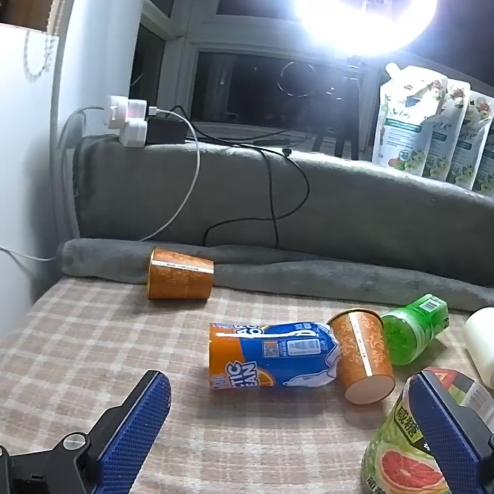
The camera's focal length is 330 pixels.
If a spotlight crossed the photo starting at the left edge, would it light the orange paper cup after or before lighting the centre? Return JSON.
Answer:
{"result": "after"}
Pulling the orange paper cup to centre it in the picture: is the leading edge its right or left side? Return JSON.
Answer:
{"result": "left"}
